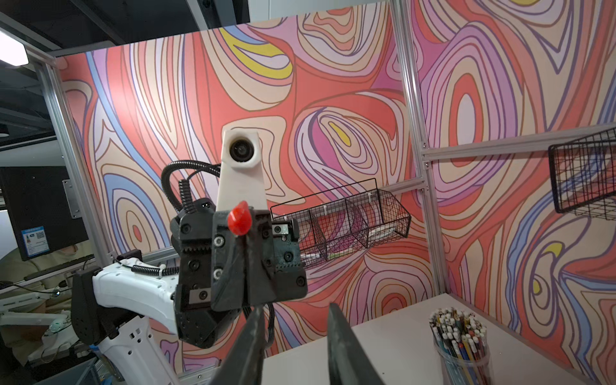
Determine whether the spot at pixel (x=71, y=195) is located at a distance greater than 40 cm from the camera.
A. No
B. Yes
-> B
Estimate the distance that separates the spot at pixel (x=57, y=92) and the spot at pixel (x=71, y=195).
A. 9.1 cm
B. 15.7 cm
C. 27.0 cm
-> C
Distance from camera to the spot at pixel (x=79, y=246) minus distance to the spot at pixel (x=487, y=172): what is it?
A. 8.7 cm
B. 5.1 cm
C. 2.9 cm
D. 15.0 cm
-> A
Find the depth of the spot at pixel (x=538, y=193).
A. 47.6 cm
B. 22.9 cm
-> A
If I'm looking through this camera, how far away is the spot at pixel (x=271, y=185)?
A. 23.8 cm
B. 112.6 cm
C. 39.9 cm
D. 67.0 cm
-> D
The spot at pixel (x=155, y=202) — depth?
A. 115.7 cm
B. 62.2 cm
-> B
